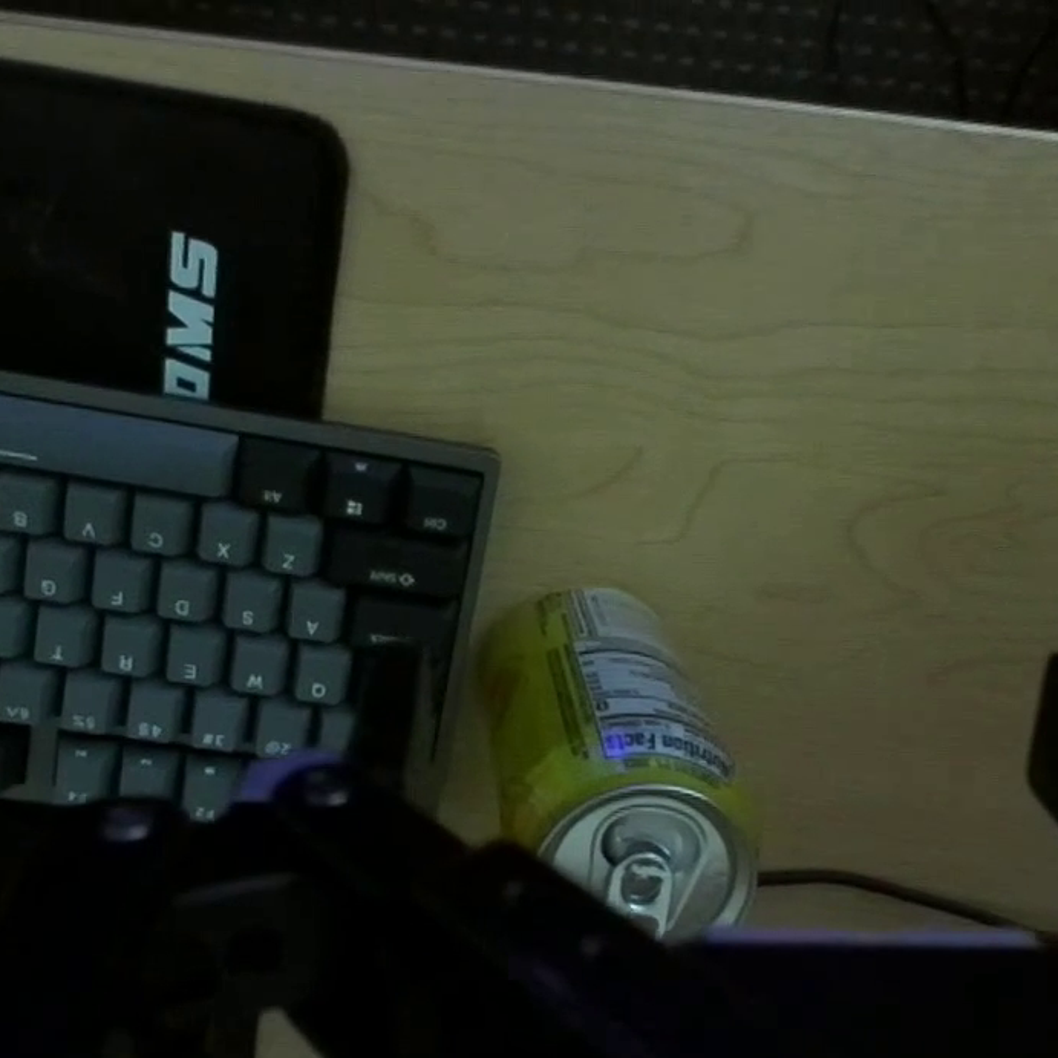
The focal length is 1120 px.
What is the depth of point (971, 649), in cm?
39.1
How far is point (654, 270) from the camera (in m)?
0.350
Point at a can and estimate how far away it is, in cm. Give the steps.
Position in the image: (625, 806)
Endpoints: (500, 811), (712, 731)
Size in the image = √((712 - 500)² + (811 - 731)²) = 227 px
Physical size ≈ 5.8 cm
Depth = focal length × physical size / size in the image = 1120 × 5.8 / 227 = 28.6 cm
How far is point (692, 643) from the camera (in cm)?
38.6
